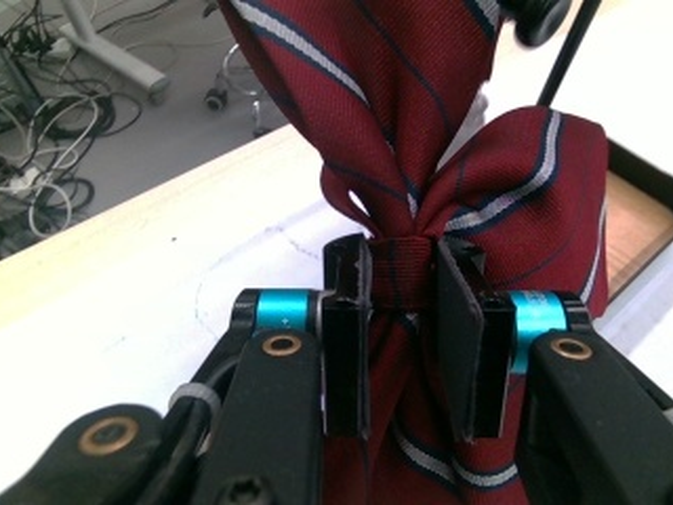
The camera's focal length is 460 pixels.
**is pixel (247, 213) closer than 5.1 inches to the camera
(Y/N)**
N

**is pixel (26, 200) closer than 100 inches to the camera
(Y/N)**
Y

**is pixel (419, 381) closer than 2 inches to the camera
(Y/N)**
N

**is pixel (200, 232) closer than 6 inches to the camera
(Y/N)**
N

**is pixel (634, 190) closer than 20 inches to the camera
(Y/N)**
Y

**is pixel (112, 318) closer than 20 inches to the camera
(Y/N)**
Y

